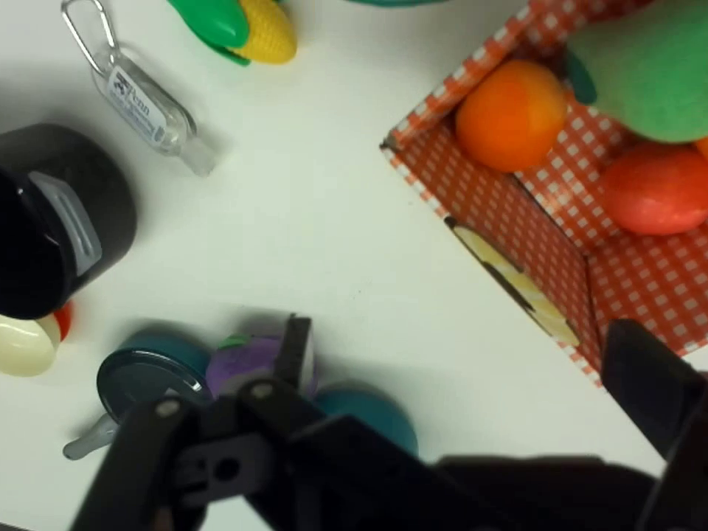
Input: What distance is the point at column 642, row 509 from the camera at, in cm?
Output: 7.8 cm.
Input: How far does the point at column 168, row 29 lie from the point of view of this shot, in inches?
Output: 13.2 in.
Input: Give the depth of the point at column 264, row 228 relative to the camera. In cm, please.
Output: 39.2 cm.
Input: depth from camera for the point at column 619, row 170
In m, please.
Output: 0.295 m.
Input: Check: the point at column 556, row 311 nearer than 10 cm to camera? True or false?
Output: False.
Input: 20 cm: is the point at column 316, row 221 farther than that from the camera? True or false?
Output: True.
